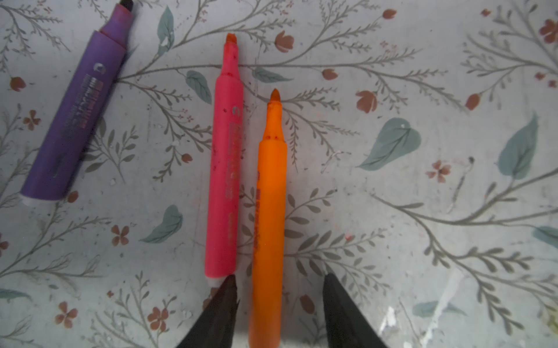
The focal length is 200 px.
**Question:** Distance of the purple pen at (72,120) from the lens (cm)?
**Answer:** Roughly 10.9 cm from the viewpoint.

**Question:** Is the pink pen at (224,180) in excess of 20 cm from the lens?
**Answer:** no

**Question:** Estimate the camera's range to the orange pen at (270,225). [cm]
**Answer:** 9.2 cm from the camera.

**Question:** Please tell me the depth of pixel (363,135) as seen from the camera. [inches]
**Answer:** I'd say 4.1 in.

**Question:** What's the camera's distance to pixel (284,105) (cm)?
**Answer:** Estimated at 10.9 cm.

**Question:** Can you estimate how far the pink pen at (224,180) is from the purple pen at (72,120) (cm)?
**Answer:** That's roughly 9.5 cm.

